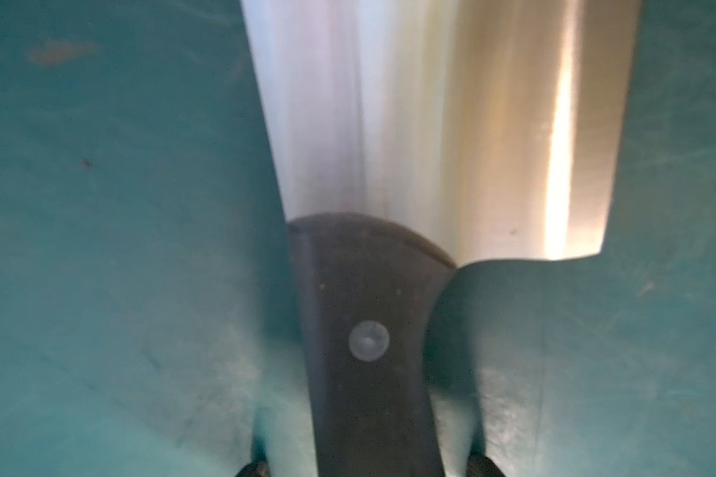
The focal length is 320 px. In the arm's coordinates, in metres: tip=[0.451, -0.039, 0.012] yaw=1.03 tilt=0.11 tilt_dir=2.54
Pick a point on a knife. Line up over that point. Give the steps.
Knife: at (413, 121)
Spot straight below the gripper: (371, 456)
Gap right in the image ≈ 0.009 m
Gap up in the image ≈ 0.085 m
Image right, in the arm's axes = (cos(yaw), sin(yaw)) = (cos(1.03), sin(1.03)) = (0.515, 0.857)
Image up, in the arm's axes = (-sin(yaw), cos(yaw)) = (-0.857, 0.515)
Move = gap right * image right + gap up * image up = 0.009 * (0.515, 0.857) + 0.085 * (-0.857, 0.515) = (-0.068, 0.051) m
New position = tip + move = (0.451, -0.039) + (-0.068, 0.051) = (0.383, 0.012) m
Length of the move = sqrt((-0.068)^2 + 0.051^2) = 0.085 m
Lined up before moving (within 0.02 m)? 0.085 >= 0.02, so no
